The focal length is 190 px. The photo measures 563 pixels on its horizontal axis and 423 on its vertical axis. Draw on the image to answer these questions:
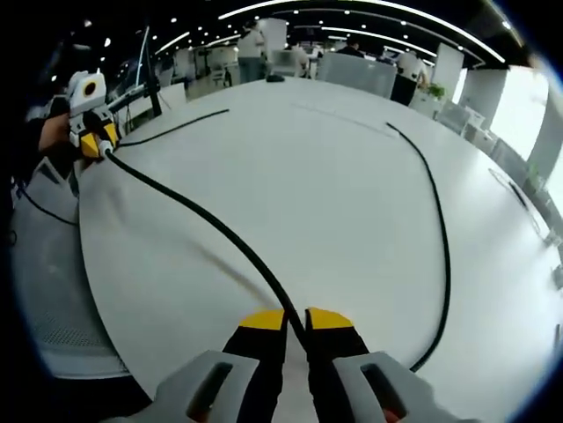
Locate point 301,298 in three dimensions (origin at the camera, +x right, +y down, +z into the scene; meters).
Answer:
(0.011, 0.065, 0.143)

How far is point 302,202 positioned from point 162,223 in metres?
0.17

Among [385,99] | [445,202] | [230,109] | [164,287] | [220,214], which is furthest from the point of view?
[385,99]

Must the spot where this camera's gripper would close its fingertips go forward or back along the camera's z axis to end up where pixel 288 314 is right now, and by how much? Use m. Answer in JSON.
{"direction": "back", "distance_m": 0.020}

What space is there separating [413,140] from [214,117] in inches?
20.94

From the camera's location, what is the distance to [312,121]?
0.39 meters

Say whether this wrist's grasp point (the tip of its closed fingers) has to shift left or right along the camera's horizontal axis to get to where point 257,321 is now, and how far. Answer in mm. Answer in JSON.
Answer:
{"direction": "left", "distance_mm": 19}

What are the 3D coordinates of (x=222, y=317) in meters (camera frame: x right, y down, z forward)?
(-0.053, 0.079, 0.128)

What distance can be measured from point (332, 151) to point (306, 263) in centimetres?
20.9

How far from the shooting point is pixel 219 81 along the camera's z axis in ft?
10.99

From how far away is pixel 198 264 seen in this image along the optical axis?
15.7 centimetres

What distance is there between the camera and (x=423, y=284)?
14.6 cm

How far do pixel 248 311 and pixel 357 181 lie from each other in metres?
0.21

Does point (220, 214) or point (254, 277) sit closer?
point (254, 277)

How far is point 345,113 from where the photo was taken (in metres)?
0.45

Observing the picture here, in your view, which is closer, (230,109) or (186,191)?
(186,191)

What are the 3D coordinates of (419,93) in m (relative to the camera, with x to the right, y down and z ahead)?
(2.113, -2.014, 1.935)

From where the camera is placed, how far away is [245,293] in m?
0.14

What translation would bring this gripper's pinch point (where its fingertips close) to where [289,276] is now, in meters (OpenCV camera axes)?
(-0.003, -0.012, 0.030)

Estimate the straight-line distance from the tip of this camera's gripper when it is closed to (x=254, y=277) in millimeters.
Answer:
45

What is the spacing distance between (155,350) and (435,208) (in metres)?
0.38

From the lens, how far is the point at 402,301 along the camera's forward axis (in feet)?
0.45

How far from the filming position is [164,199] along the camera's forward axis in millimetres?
212

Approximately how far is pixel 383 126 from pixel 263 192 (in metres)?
0.41

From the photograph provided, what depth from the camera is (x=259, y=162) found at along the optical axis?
26.4 centimetres

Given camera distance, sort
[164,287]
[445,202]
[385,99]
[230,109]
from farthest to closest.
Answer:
[385,99] > [230,109] > [445,202] > [164,287]

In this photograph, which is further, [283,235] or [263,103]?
[263,103]
